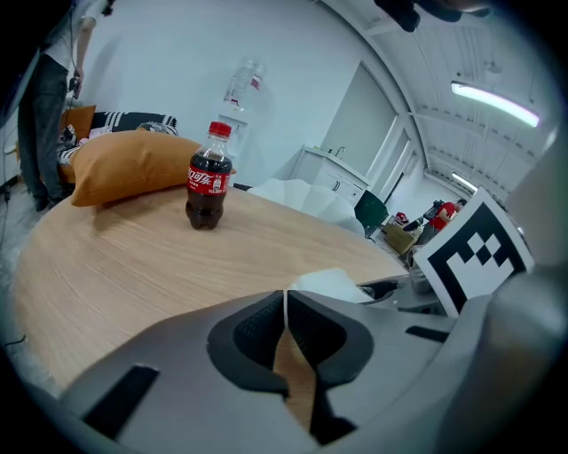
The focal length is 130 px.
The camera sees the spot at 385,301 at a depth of 3.7 inches.
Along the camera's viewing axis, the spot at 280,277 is 7.3 inches out.
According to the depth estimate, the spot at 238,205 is 12.3 inches from the camera.
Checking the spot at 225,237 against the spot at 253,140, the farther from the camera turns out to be the spot at 253,140.
